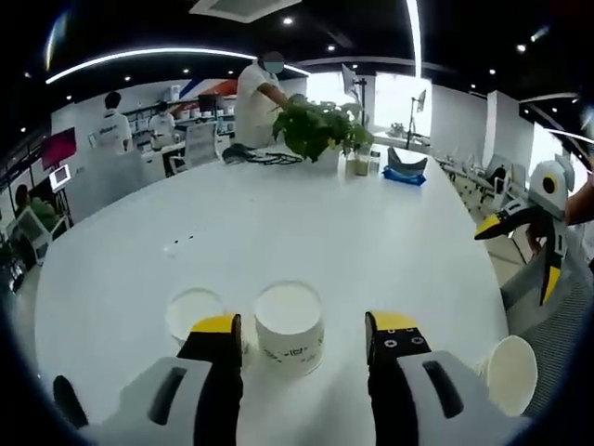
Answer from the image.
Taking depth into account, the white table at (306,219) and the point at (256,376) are 32.0 cm apart.
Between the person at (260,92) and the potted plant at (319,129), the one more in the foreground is the potted plant.
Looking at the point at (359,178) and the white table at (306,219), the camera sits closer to the white table at (306,219).
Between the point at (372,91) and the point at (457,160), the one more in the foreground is the point at (457,160).
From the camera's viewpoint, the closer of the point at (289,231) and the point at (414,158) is the point at (289,231).
